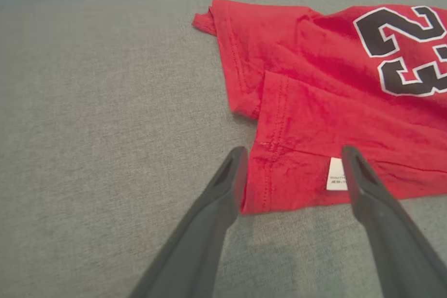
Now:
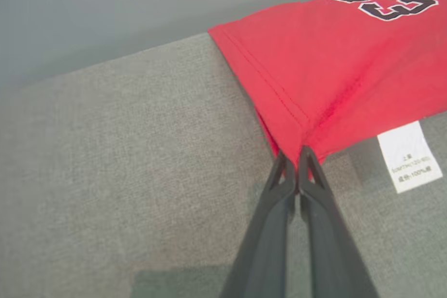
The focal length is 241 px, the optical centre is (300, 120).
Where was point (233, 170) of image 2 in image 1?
[156, 41]
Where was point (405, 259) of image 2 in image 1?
hidden
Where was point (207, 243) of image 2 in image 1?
[120, 76]
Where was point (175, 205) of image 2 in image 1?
[105, 55]
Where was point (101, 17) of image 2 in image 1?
out of view
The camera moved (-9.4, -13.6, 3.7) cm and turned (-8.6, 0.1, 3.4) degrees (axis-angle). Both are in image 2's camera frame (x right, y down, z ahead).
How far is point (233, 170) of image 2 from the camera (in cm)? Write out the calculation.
In image 1: (156, 41)
Lens distortion: small
Without the rotation = (156, 41) rotated by (8.6, -0.1, -3.4) degrees = (141, 8)
Parallax in y = 8 − 170 = -162 px
Pixels from centre = 8 − 120 = -112 px
Depth = (focal length × move down − pixels from centre × move ahead) / parallax = (241 × (-13.6) − (-112) × 3.7) / (-162) = (-3277.6 − (-414.4)) / (-162) = -2863.2 / (-162) = 17.7 cm
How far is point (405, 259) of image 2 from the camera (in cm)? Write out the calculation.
In image 1: hidden, so can't triangulate
Estimated depth ≈ 16.0 cm
